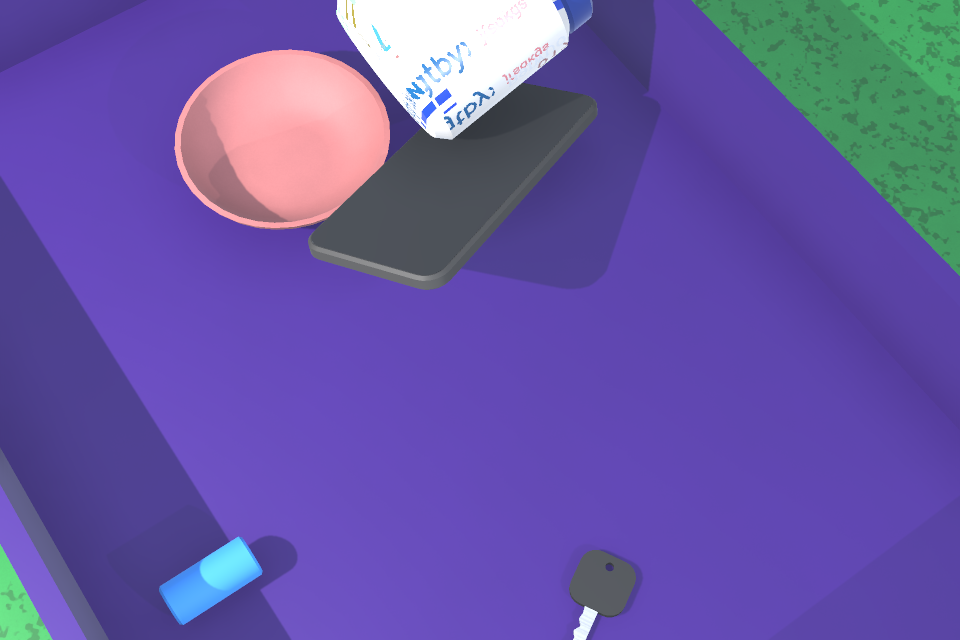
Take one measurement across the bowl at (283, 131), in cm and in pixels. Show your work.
Real size ≈ 10.5 cm
Edge pixels: (209, 206), (349, 66)
Size in pixels = √((349 − 209)² + (206 − 66)²) = 198 px
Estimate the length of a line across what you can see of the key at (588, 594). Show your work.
Real size ≈ 2.5 cm
Edge pixels: (569, 586), (621, 610)
Size in pixels = √((621 − 569)² + (610 − 586)²) = 57 px
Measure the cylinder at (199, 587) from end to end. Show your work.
Real size ≈ 4.2 cm
Edge pixels: (168, 607), (252, 554)
Size in pixels = √((252 − 168)² + (607 − 554)²) = 99 px
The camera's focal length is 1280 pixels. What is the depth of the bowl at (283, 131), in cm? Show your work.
Depth = focal length × real size ÷ size in pixels = 1280 × 10.5 ÷ 198 = 67.9 cm
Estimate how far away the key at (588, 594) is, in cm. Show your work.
Depth = focal length × real size ÷ size in pixels = 1280 × 2.5 ÷ 57 = 56.1 cm
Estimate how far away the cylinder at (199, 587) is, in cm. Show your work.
Depth = focal length × real size ÷ size in pixels = 1280 × 4.2 ÷ 99 = 54.3 cm
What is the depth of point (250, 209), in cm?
64.9
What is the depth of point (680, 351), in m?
0.626
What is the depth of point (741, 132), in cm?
63.6
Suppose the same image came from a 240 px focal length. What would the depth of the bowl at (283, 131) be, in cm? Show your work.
Depth = focal length × real size ÷ size in pixels = 240 × 10.5 ÷ 198 = 12.7 cm
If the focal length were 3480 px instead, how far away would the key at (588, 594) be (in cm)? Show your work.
Depth = focal length × real size ÷ size in pixels = 3480 × 2.5 ÷ 57 = 152.6 cm
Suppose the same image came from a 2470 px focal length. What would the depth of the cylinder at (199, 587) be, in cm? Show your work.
Depth = focal length × real size ÷ size in pixels = 2470 × 4.2 ÷ 99 = 104.8 cm
